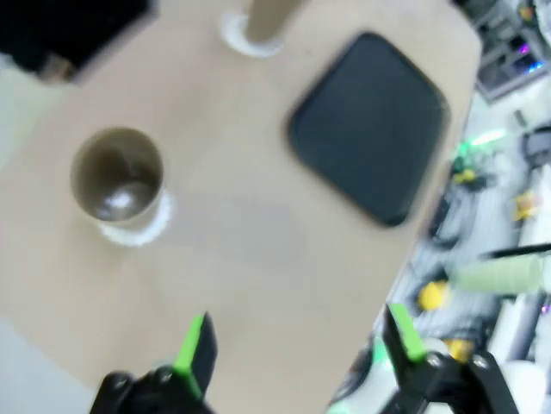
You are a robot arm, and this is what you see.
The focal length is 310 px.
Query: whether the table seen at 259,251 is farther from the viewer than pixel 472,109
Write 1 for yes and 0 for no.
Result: 0
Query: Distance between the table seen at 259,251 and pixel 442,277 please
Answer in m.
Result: Roughly 0.528 metres.
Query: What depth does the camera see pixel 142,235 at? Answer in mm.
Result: Roughly 377 millimetres.
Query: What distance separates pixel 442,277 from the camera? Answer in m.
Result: Roughly 0.697 metres.
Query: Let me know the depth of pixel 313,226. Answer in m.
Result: Roughly 0.453 metres.
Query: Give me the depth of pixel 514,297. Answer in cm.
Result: Roughly 73.6 centimetres.
